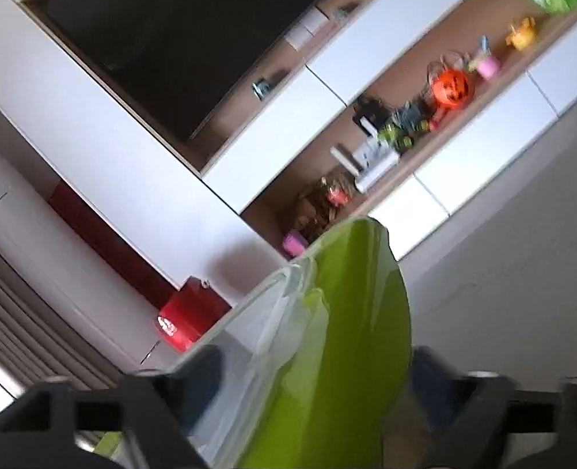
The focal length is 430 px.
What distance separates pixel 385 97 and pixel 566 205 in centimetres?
142.7

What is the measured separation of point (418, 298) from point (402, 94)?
1390 mm

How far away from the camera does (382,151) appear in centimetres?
163.8

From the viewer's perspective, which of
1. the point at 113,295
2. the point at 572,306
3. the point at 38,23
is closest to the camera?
the point at 572,306

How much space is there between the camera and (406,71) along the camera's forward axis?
157.3 cm

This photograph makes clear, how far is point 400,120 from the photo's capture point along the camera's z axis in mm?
1556

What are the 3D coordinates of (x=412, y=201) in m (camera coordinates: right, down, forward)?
(0.435, -0.117, 1.472)

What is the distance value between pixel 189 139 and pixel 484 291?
1453 mm

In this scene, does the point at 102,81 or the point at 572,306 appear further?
the point at 102,81

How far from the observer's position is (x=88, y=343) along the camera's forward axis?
1730 millimetres

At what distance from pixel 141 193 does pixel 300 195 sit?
25.66 inches

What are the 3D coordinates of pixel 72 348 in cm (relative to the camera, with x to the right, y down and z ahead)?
(-94.1, 48.0, 163.8)

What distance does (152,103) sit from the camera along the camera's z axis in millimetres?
1570

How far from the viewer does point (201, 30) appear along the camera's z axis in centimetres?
144.7

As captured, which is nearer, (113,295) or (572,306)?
(572,306)

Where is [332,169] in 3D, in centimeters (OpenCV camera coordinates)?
(18.0, -26.9, 175.7)

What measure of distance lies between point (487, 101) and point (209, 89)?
99.9 cm

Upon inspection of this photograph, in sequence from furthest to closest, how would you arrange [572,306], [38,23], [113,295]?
[113,295]
[38,23]
[572,306]

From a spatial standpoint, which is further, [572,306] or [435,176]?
[435,176]

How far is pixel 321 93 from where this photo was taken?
1.396 metres

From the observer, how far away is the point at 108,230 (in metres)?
1.845

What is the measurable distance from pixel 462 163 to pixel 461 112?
0.183 m

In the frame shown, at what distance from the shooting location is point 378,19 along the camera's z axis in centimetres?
127.5
